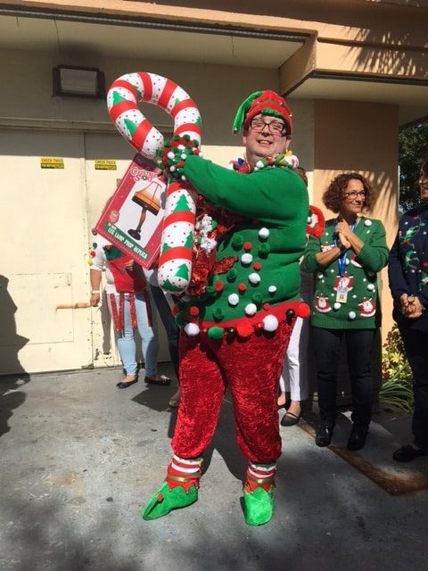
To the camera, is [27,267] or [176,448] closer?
[176,448]

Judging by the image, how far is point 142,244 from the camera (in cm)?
232

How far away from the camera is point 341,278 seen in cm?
304

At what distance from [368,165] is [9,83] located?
3.72m

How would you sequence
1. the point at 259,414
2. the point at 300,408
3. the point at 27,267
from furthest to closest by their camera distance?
the point at 27,267, the point at 300,408, the point at 259,414

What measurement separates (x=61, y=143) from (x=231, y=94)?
5.83 feet

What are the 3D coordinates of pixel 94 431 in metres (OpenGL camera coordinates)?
(-0.86, -1.05, -3.36)

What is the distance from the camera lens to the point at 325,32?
425 cm

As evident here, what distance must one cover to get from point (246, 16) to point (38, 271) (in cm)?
304

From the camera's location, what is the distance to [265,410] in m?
2.18

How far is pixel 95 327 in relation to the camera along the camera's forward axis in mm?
4785

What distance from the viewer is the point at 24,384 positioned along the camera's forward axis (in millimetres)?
4410

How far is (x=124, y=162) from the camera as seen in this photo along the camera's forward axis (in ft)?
15.5

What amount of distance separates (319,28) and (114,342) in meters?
3.59

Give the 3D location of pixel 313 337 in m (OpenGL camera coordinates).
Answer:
(0.67, -0.35, -3.17)

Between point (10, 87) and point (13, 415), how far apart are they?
2.94 meters

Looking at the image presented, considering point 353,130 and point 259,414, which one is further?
point 353,130

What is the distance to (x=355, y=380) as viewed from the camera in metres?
3.07

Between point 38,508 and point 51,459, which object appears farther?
point 51,459

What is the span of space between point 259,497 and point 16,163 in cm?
374

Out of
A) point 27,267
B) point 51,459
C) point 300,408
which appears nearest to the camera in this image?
point 51,459

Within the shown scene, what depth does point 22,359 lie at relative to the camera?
15.1 ft

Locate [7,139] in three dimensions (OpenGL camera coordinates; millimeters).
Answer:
(-1964, 1387, -4445)
